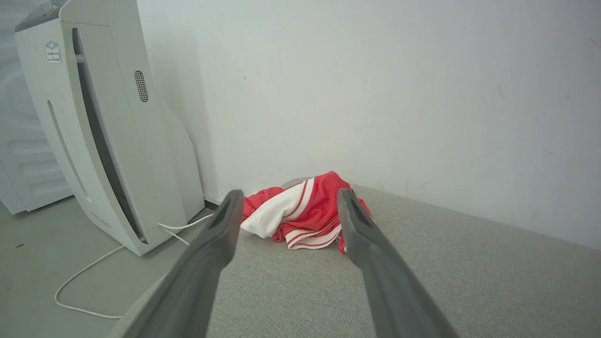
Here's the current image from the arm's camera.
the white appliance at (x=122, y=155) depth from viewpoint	0.619 m
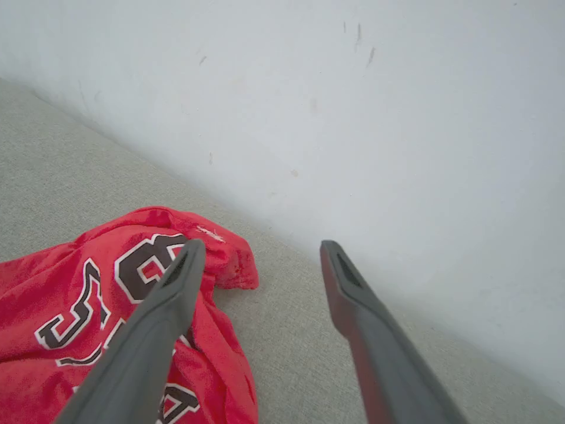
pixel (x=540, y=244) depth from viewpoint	0.325 m
